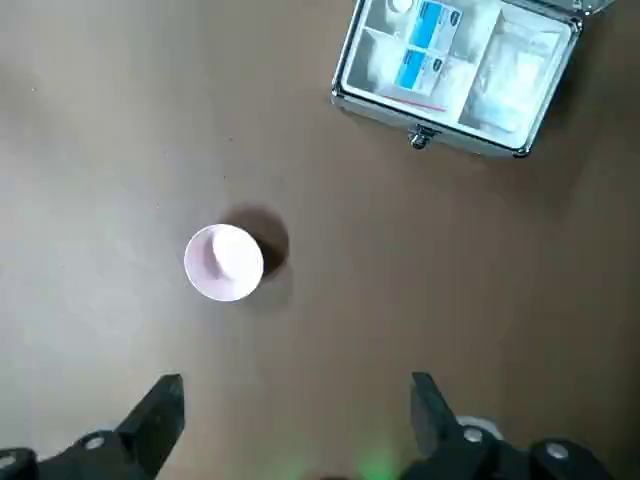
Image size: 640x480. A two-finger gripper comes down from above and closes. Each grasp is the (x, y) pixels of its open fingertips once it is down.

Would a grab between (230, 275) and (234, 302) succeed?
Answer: Yes

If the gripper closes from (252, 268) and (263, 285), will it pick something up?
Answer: Yes

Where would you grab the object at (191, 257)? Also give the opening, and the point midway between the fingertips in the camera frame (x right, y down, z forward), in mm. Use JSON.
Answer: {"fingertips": [[244, 275], [259, 289]], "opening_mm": 33, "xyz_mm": [-110, 65, 616]}

